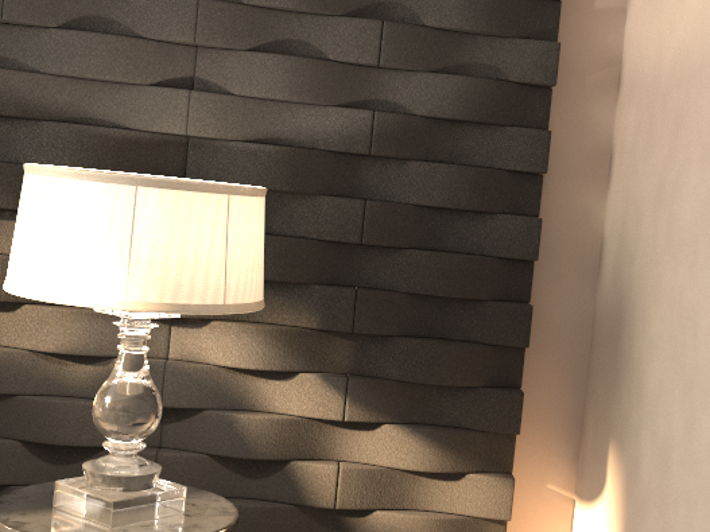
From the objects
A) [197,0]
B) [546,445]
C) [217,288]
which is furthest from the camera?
[546,445]

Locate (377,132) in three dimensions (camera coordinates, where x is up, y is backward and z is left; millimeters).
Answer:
(295, -2631, -53)

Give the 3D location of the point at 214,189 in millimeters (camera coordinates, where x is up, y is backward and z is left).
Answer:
(134, -2097, 239)

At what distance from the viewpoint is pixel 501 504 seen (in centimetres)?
269

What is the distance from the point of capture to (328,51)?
8.66ft

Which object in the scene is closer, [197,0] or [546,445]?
[197,0]

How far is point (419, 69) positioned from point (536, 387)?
0.79 meters

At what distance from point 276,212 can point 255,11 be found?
0.44 metres

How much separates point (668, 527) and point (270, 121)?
126 cm

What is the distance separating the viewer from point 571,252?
108 inches

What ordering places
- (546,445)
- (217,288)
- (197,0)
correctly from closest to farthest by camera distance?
(217,288) → (197,0) → (546,445)

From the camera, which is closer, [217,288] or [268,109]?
[217,288]

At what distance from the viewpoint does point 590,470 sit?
263 cm

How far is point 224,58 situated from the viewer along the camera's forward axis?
2.65 m

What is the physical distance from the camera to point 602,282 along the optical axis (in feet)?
8.80

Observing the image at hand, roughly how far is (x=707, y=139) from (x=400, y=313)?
0.94 m

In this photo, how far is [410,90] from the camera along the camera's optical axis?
2652 mm

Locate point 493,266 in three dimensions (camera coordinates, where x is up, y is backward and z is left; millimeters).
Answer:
(0, -2672, -315)

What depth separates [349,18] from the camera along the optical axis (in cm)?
263

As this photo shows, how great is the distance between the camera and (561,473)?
2782 mm

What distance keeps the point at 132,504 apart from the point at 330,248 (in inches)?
29.3

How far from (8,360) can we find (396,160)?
94cm

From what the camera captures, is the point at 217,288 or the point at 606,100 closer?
the point at 217,288
